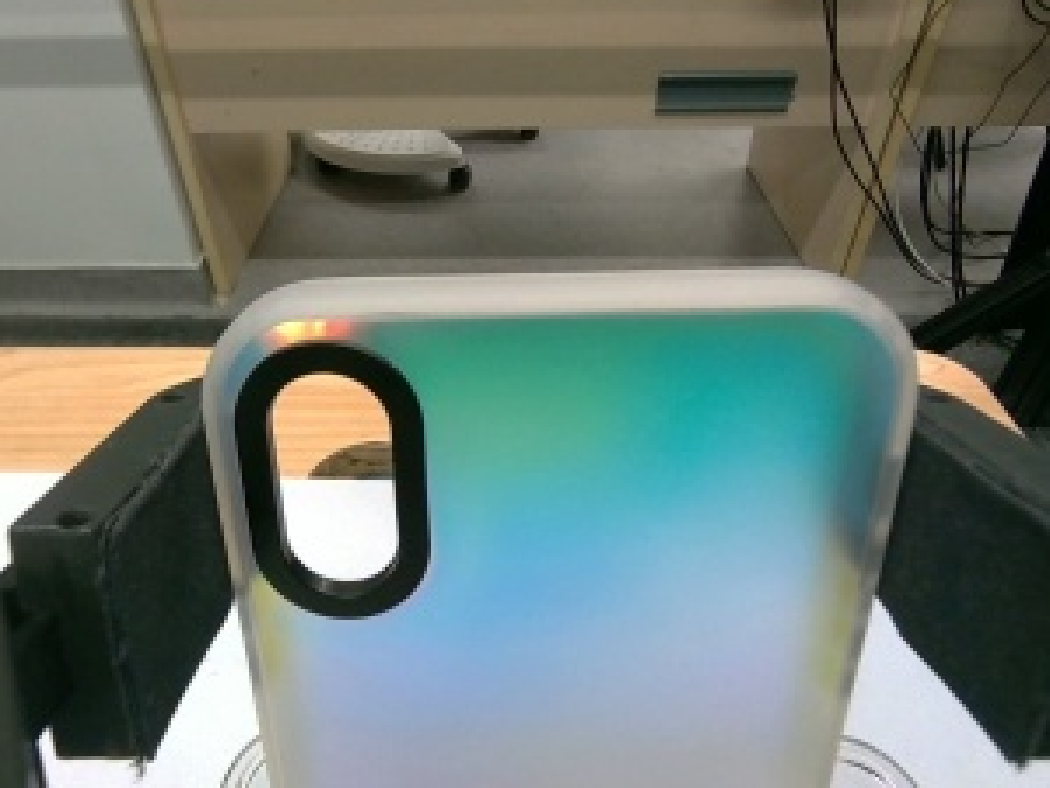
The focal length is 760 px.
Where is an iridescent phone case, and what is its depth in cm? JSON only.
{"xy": [596, 639], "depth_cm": 7.8}
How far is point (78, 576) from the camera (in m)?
0.062
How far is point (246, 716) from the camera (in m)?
0.191
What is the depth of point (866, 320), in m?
0.065
